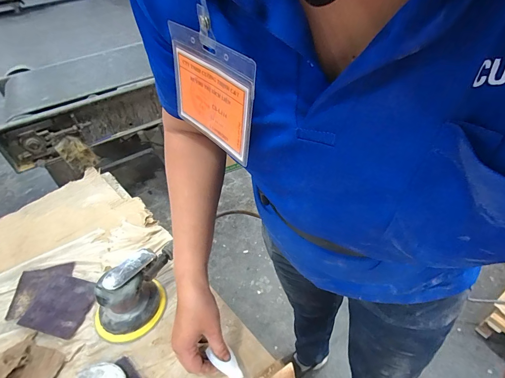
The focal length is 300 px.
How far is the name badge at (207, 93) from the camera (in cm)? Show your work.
Opposite edges: (170, 22), (245, 166)
Real size ≈ 13.2 cm
Apparent size = √((245 - 170)² + (166 - 22)²) = 162 px
Distance = focal length · real size / apparent size = 300 · 13.2 / 162 = 24.4 cm
